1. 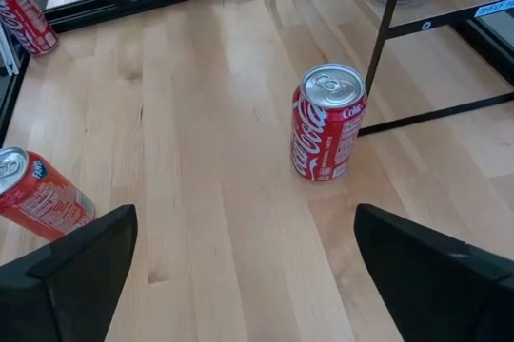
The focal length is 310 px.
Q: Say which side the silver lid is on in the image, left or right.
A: left
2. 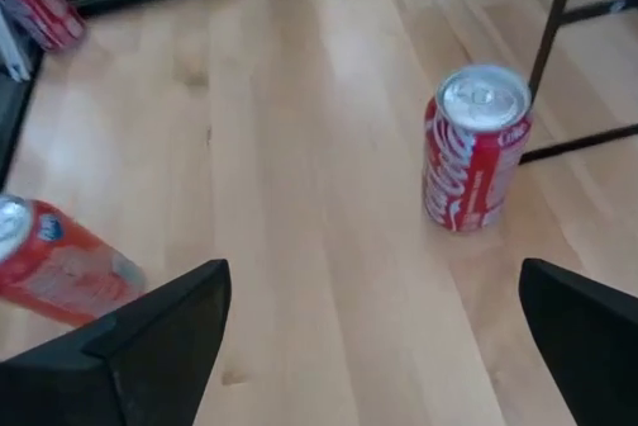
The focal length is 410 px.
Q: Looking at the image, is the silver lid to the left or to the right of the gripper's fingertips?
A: right
